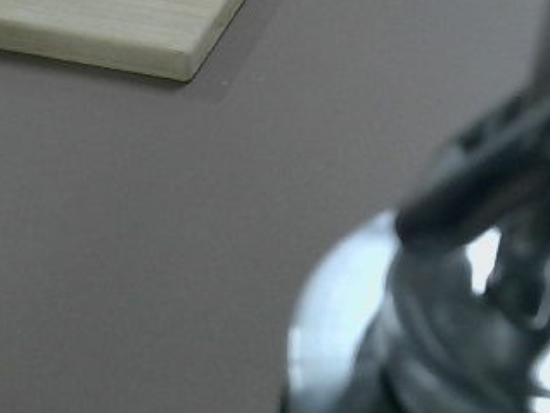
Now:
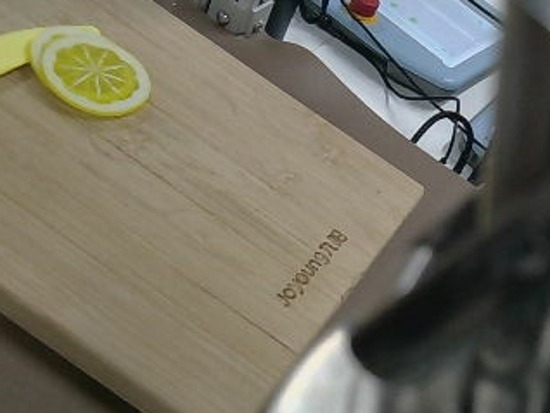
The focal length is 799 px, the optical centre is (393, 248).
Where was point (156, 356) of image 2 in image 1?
[101, 20]
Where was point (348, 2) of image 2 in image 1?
out of view
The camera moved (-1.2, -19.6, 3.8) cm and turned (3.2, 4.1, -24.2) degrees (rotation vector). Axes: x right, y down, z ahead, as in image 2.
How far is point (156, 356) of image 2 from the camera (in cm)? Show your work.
Same point in image 1: (101, 20)
Lens distortion: small
With the camera's turn undone = (101, 20) rotated by (-3.2, -4.1, 24.2) degrees = (154, -50)
Shift in y = -50 - 356 = -406 px
Pixels from centre = -50 - 248 = -298 px
Depth = (focal length · move down - pixels from centre · move ahead) / shift = (799 · (-19.6) - (-298) · 3.8) / (-406) = (-15660.4 - (-1132.4)) / (-406) = -14528 / (-406) = 35.8 cm
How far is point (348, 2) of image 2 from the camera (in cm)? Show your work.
Same point in image 1: out of view, so can't triangulate
Depth ≈ 80.9 cm
